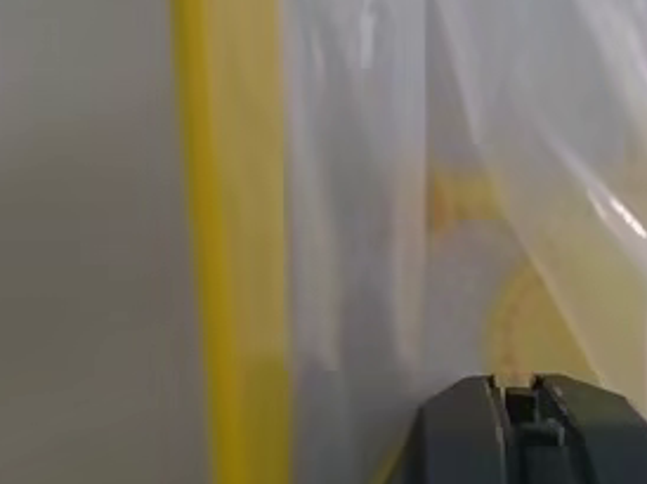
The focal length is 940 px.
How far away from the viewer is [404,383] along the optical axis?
3.87 inches

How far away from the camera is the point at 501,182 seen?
0.12 metres

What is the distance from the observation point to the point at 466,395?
0.08 m

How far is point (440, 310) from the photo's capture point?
10.5 centimetres

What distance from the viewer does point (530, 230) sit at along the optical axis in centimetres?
11.4
